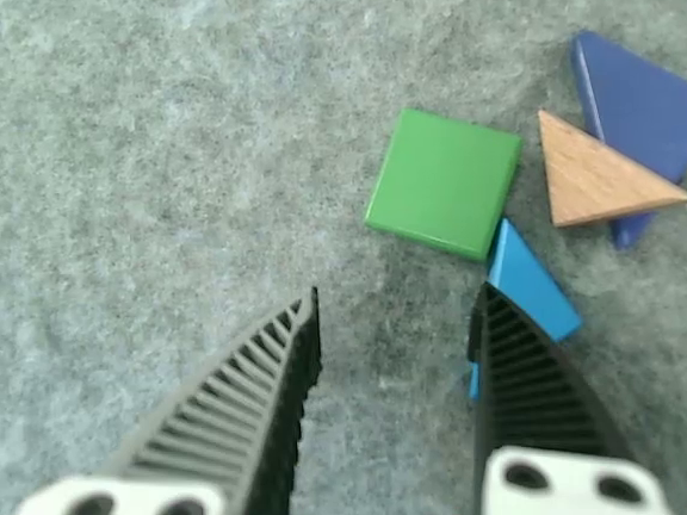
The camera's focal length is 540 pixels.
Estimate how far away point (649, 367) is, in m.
0.133
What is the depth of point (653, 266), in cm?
13.7
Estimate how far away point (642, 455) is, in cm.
12.9
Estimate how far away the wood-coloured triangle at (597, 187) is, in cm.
12.5
